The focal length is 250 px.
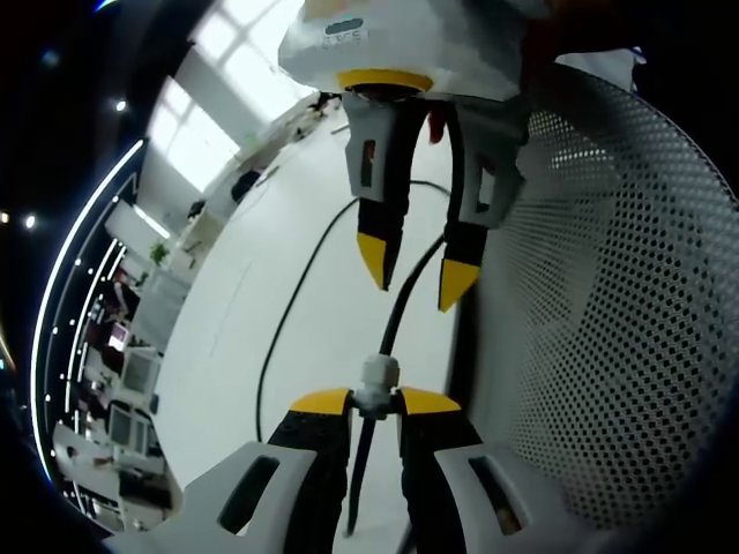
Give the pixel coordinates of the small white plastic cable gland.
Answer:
(378, 376)

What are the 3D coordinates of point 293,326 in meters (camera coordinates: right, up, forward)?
(-0.135, -0.079, 0.393)

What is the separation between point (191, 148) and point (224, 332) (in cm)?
365.0

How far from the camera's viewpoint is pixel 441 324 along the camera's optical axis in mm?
266

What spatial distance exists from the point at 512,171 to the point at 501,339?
0.621 feet

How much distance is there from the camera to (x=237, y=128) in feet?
7.217

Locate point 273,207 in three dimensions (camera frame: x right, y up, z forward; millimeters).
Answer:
(-357, 256, 789)

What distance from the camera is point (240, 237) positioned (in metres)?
0.822

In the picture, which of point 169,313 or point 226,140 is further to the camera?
point 226,140

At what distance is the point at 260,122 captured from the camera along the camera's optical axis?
2149 millimetres

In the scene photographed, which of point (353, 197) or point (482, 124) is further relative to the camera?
point (353, 197)

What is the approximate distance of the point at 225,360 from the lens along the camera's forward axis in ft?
1.500

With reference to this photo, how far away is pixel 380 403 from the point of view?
0.104 meters

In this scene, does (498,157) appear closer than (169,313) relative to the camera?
Yes

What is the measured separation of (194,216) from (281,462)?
3.759 metres

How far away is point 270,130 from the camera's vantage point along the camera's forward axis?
2224 mm

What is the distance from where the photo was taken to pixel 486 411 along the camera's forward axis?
0.193 metres

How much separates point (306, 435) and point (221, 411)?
486 mm
